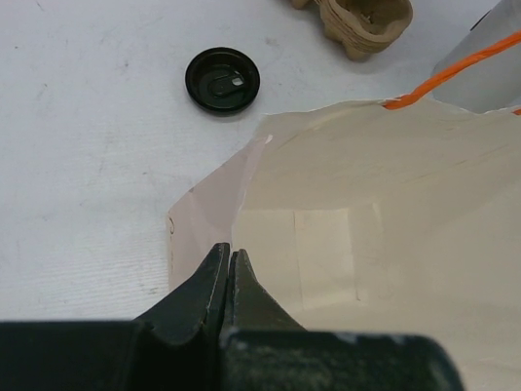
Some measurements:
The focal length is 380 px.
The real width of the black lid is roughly 9 cm.
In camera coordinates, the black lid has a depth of 48 cm.
